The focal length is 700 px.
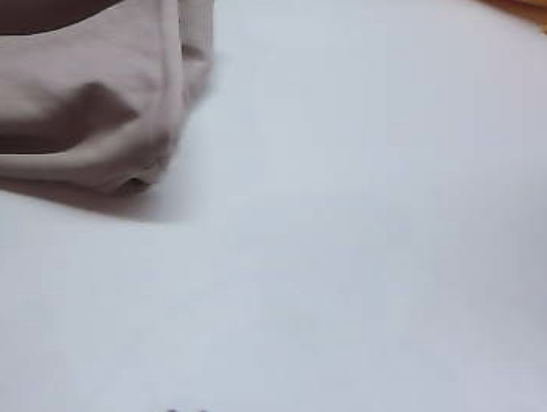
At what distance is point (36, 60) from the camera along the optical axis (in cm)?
38.7

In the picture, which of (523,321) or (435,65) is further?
(435,65)

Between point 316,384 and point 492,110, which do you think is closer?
point 316,384

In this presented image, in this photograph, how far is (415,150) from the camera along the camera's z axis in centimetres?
39.7

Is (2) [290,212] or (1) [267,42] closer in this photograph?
(2) [290,212]

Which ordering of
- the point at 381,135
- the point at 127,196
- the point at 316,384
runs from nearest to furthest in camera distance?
the point at 316,384 → the point at 127,196 → the point at 381,135

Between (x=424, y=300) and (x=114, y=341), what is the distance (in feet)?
0.426

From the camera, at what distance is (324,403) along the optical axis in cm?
25.9

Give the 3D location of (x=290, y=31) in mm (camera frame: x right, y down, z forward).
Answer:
(13, -129, 511)

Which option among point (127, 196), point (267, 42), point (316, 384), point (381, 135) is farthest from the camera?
point (267, 42)

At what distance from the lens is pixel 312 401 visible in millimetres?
259

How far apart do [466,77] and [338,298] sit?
24.0 cm

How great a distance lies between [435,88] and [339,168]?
0.403 feet

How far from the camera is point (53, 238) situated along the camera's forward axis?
1.017 ft

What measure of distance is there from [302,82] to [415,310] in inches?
7.79

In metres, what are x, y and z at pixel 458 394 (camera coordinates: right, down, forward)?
(0.068, 0.069, 0.268)

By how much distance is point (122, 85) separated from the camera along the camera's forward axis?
340mm

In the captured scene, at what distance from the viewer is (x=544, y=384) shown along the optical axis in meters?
0.276

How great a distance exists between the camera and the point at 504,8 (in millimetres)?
587

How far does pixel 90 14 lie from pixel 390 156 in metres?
0.201

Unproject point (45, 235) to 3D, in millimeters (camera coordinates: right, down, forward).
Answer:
(-102, 13, 311)

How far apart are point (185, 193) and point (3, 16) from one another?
0.177m

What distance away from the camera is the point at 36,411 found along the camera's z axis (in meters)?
0.243
